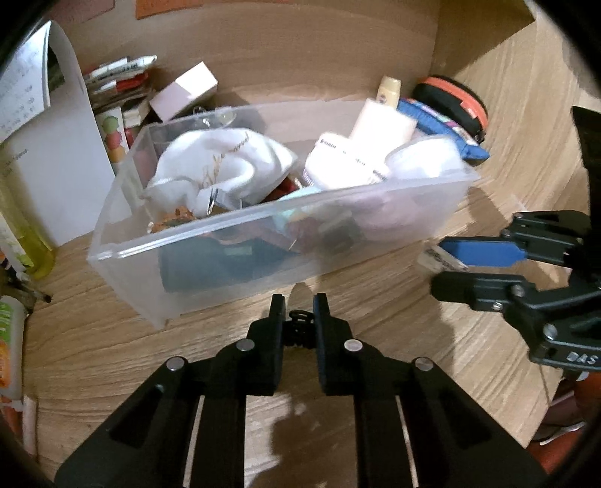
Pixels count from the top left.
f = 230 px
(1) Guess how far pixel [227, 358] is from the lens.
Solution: ~6.9 cm.
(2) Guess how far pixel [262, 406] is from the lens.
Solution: ~10.1 cm.
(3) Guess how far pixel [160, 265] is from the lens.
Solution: ~8.8 cm.
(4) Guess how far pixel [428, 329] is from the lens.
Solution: ~13.4 cm.
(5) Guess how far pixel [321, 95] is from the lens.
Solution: ~31.7 cm.
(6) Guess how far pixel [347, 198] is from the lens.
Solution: ~10.5 cm.
